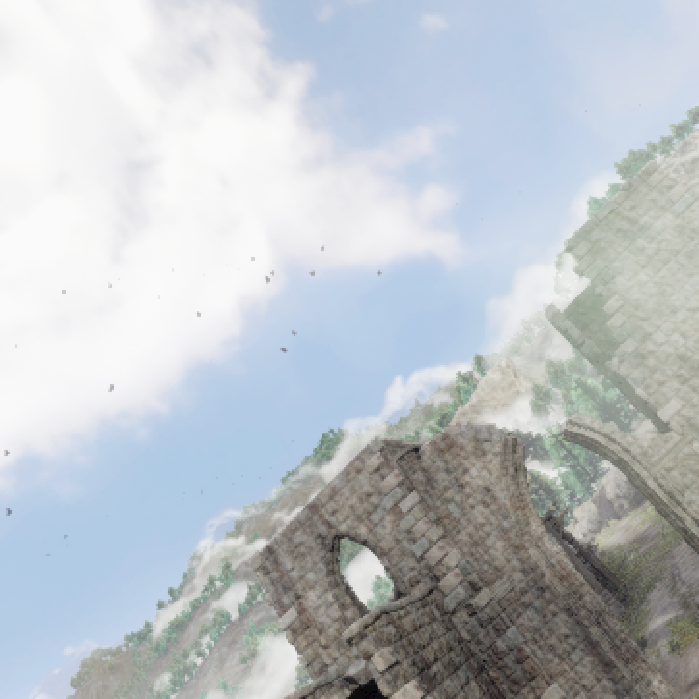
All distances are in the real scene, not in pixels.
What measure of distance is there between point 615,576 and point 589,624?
705 inches

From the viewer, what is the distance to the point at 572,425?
18705 mm

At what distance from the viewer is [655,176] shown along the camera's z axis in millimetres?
18793

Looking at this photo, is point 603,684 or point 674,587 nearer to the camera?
point 603,684

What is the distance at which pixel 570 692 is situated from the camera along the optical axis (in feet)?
57.5

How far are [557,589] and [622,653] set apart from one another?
7.05ft

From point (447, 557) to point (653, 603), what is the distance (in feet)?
37.2

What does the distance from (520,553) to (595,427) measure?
14.0ft

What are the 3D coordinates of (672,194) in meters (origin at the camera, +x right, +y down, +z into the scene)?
(10.57, -5.03, 18.44)

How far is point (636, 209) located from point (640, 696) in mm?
13681

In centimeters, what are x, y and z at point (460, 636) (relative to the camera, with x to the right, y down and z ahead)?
(328, 787, 1868)

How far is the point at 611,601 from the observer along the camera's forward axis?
92.5 ft

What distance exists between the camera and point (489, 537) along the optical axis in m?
19.4

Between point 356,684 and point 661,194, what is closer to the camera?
point 356,684

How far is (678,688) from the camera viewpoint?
16.9 metres

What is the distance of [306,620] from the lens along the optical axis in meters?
21.3

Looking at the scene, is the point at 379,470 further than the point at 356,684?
Yes

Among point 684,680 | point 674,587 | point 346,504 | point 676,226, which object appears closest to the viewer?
point 684,680

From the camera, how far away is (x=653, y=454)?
17.6m

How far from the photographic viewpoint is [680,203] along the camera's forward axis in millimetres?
18265

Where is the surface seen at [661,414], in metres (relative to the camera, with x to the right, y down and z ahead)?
(9.19, 1.86, 17.62)

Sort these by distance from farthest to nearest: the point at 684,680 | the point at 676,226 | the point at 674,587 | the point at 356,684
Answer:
1. the point at 674,587
2. the point at 676,226
3. the point at 684,680
4. the point at 356,684

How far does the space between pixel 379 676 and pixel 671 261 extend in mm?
13906
